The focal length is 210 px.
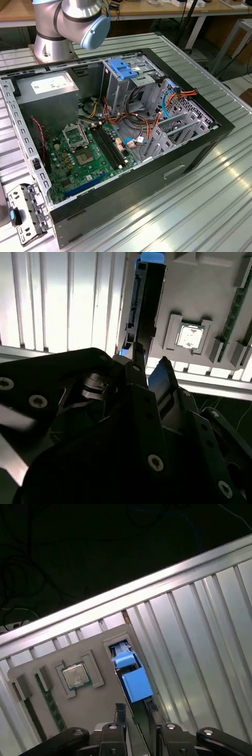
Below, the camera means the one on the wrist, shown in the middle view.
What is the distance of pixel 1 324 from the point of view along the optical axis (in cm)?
33.8

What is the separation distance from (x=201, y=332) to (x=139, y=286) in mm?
179

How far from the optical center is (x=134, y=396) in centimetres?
9.0

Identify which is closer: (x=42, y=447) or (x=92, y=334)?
(x=42, y=447)

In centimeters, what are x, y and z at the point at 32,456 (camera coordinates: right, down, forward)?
(-3.1, 2.6, 6.9)

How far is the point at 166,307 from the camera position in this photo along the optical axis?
301 millimetres

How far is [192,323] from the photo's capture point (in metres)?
0.31

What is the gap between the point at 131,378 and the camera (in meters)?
0.11

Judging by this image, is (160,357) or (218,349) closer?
(218,349)

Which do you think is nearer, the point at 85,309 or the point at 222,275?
the point at 222,275

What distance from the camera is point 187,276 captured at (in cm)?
28.2

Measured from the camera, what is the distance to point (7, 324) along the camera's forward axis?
0.34 metres

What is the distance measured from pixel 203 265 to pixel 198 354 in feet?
0.41

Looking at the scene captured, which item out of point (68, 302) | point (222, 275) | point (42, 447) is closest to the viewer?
point (42, 447)

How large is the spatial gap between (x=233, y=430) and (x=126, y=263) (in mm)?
268

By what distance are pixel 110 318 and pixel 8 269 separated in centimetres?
16.0

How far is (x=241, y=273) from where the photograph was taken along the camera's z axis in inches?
10.40

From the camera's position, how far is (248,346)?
303 mm

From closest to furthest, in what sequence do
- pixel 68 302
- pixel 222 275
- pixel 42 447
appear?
1. pixel 42 447
2. pixel 222 275
3. pixel 68 302

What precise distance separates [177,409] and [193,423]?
2.0cm

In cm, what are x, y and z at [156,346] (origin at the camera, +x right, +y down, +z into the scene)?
(4.9, -5.0, 32.9)

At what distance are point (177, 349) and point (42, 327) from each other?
0.718 feet

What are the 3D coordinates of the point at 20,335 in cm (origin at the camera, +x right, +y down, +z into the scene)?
(-17.3, -7.0, 34.5)
